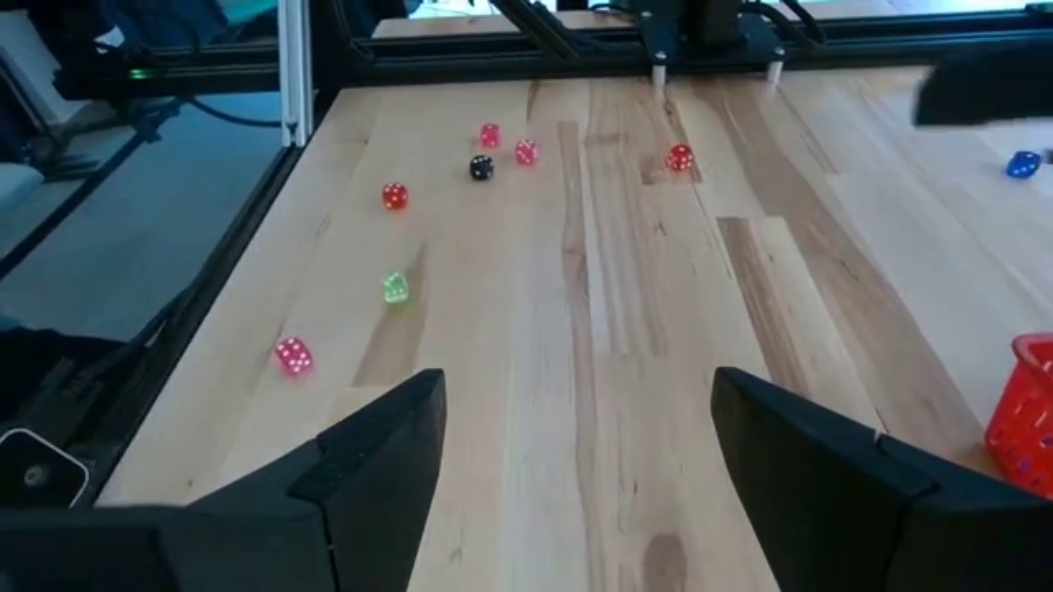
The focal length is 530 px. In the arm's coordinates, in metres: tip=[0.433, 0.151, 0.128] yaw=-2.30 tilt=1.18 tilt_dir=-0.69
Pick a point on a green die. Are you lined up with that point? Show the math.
Green die: at (397, 286)
Where the gripper would land if lowered straight down: below the picture
Gap right in the picture ~ -0.105 m
Gap up in the picture ~ 0.164 m
Picture right, in the arm's axes = (cos(yaw), sin(yaw)) = (cos(-2.30), sin(-2.30)) = (-0.666, -0.746)
Picture up, in the arm's axes = (-sin(yaw), cos(yaw)) = (0.746, -0.666)
Move = gap right * picture right + gap up * picture up = -0.105 * (-0.666, -0.746) + 0.164 * (0.746, -0.666) = (0.192, -0.031) m
Goal = tip + move = (0.433, 0.151) + (0.192, -0.031) = (0.625, 0.120) m
Length of the move = sqrt(0.192**2 + (-0.031)**2) = 0.194 m
Lined up (within 0.02 m)? 0.194 >= 0.02, so no
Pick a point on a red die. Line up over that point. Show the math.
Red die: at (290, 351)
Where the gripper would land if lowered straight down: below the picture
Gap right in the picture ~ -0.150 m
Gap up in the picture ~ 0.114 m
Picture right, in the arm's axes = (cos(yaw), sin(yaw)) = (cos(-2.30), sin(-2.30)) = (-0.666, -0.746)
Picture up, in the arm's axes = (-sin(yaw), cos(yaw)) = (0.746, -0.666)
Move = gap right * picture right + gap up * picture up = -0.150 * (-0.666, -0.746) + 0.114 * (0.746, -0.666) = (0.185, 0.036) m
Goal = tip + move = (0.433, 0.151) + (0.185, 0.036) = (0.618, 0.187) m
Length of the move = sqrt(0.185**2 + 0.036**2) = 0.188 m
Lined up to begin with (within 0.02 m)? 0.188 >= 0.02, so no
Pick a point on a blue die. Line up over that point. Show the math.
Blue die: at (1025, 161)
Where the gripper would land if lowered straight down: below the picture
Gap right in the picture ~ 0.316 m
Gap up in the picture ~ 0.265 m
Picture right, in the arm's axes = (cos(yaw), sin(yaw)) = (cos(-2.30), sin(-2.30)) = (-0.666, -0.746)
Picture up, in the arm's axes = (-sin(yaw), cos(yaw)) = (0.746, -0.666)
Move = gap right * picture right + gap up * picture up = 0.316 * (-0.666, -0.746) + 0.265 * (0.746, -0.666) = (-0.013, -0.412) m
Goal = tip + move = (0.433, 0.151) + (-0.013, -0.412) = (0.420, -0.261) m
Length of the move = sqrt((-0.013)**2 + (-0.412)**2) = 0.412 m
Lined up to begin with (within 0.02 m)? 0.412 >= 0.02, so no
